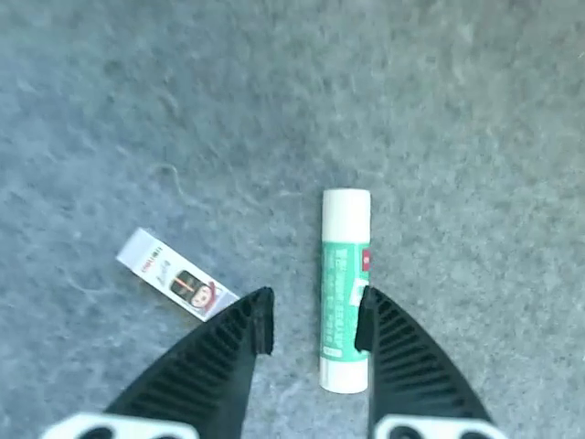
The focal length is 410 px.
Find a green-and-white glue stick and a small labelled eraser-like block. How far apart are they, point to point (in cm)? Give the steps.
Green-and-white glue stick: at (344, 288), depth ~ 17.1 cm
Small labelled eraser-like block: at (177, 274), depth ~ 16.2 cm
Difference in the image plane ~ 6.7 cm
Depth difference = 17.1 - 16.2 = 0.9 cm
Distance = sqrt(difference in the image plane**2 + depth difference**2) = sqrt(6.7**2 + 0.9**2) = 6.8 cm
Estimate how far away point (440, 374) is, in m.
0.091
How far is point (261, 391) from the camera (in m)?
0.179
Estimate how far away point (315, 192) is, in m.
0.184
